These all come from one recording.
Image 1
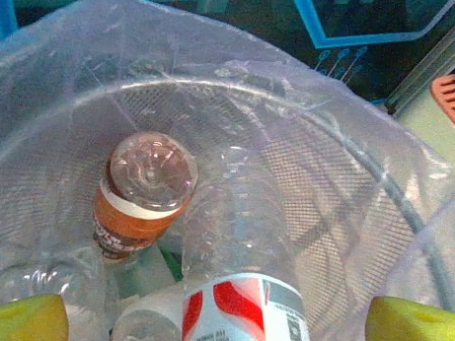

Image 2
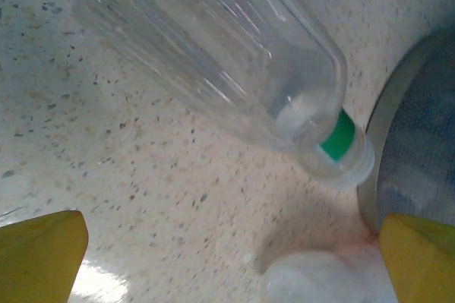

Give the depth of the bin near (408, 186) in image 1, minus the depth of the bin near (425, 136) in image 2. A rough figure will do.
3 cm

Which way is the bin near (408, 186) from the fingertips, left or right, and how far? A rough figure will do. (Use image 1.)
11 cm to the right

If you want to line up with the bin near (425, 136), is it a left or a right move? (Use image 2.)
right

